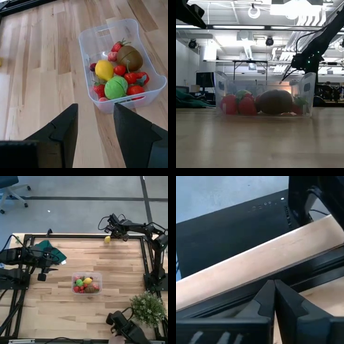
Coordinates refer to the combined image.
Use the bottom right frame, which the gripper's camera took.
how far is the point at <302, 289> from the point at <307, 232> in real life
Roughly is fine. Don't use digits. forty-five millimetres
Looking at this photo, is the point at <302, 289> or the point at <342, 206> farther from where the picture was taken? the point at <302, 289>
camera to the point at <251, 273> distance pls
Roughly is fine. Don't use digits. one hundred twenty-nine millimetres
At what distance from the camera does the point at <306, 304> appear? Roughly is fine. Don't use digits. sixty-eight millimetres
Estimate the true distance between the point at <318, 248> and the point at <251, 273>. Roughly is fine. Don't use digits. fifty-eight millimetres
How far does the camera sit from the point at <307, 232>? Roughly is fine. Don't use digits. one hundred twenty millimetres
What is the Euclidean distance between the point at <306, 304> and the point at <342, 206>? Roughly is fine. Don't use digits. sixty-one millimetres
